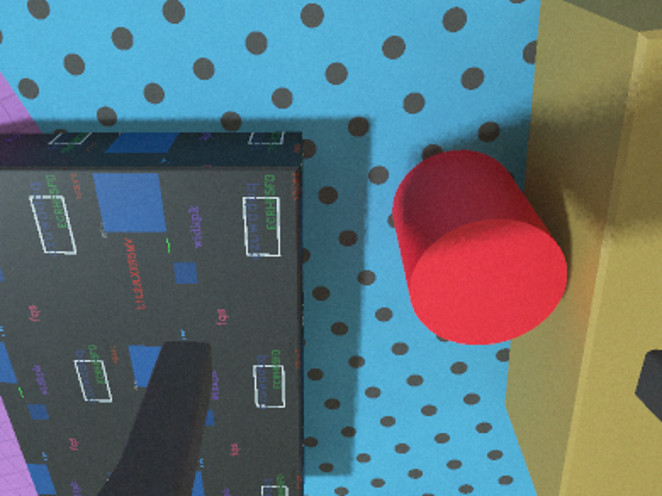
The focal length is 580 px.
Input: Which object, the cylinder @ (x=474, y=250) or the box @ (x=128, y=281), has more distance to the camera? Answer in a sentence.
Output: It would be the box.
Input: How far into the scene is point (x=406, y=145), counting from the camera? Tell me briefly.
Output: Somewhere near 161mm.
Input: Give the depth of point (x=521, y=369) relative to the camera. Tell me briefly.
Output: 183mm or so.
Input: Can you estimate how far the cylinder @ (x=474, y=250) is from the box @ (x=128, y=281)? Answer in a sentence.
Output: It's about 89mm.
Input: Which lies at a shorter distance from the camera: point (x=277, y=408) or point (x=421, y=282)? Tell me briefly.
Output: Should be point (x=421, y=282).
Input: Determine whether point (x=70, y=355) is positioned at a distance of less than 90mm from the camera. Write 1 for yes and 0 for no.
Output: 0
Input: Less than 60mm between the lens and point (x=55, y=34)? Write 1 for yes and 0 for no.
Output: 0
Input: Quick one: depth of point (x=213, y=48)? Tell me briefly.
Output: Close to 147mm.
